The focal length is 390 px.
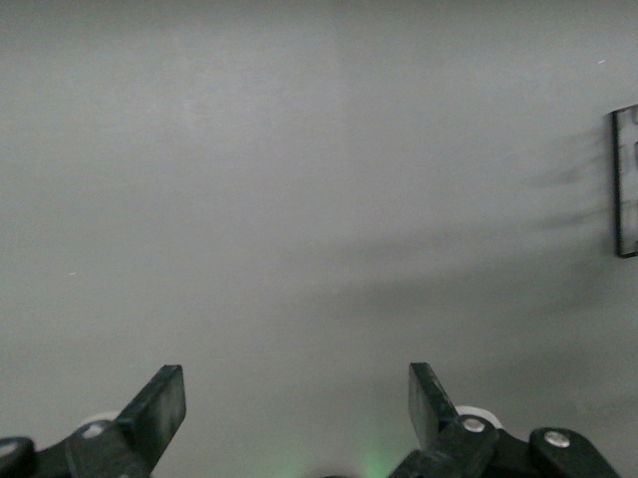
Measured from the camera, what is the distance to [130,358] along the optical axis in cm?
60.3

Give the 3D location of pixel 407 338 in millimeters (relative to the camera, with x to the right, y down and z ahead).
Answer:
(136, 152, 619)

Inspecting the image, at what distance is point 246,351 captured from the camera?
24.03 inches

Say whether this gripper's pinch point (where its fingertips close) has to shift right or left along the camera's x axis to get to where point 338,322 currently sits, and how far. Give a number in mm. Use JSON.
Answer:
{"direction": "right", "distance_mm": 36}

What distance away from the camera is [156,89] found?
518 millimetres

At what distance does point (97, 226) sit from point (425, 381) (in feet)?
1.84

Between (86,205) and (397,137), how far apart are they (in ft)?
1.49

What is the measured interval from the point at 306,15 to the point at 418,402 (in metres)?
0.52

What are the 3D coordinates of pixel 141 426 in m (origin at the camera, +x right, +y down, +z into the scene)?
(-0.055, 0.056, 0.116)

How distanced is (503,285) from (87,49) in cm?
68.5

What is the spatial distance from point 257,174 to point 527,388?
56.9 cm

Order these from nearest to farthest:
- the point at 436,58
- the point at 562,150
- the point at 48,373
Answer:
1. the point at 436,58
2. the point at 562,150
3. the point at 48,373

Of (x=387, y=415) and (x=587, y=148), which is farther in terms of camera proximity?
(x=387, y=415)

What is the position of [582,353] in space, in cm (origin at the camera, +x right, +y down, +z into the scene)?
(43.7, 18.4, 64.2)

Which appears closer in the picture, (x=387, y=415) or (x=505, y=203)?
(x=505, y=203)

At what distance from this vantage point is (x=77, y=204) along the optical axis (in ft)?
1.79

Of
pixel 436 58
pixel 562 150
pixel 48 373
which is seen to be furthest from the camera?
pixel 48 373

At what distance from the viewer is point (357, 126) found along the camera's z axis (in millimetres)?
543

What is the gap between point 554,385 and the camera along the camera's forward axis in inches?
25.70

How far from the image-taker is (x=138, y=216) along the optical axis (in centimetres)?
55.5

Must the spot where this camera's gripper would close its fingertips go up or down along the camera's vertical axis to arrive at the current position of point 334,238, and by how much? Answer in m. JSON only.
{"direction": "up", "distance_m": 0.069}

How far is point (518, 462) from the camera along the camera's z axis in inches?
3.85

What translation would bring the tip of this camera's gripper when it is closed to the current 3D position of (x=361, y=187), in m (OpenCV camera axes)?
(0.067, -0.143, 0.398)

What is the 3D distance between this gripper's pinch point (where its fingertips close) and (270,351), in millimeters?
467

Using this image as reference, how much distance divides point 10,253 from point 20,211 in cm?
6.6

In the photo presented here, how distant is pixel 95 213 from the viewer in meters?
0.55
